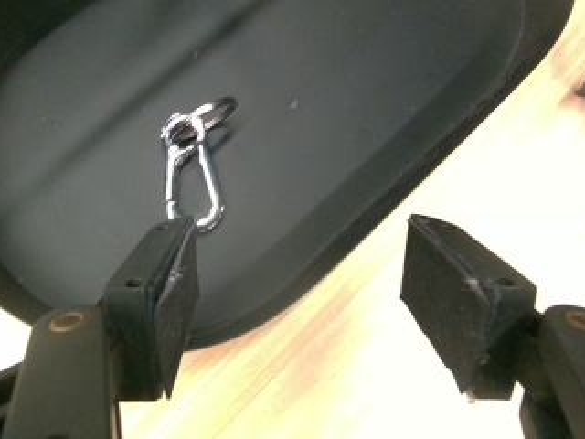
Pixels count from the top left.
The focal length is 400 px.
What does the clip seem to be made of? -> Shiny metal
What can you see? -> I can see a silver carabiner with a ring, a dark tray, a light wooden surface and two black gripper fingers.
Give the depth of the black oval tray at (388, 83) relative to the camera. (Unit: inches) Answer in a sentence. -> The distance from the camera to the black oval tray at (388, 83) comes out to 7.6 inches.
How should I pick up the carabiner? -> Grip it gently across its narrow sides, keeping the fingers clear of the ring.
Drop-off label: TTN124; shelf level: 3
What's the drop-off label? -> The drop-off label is TTN124.
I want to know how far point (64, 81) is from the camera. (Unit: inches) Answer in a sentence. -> Relative to the camera, point (64, 81) sits at a depth of 6.2 inches.
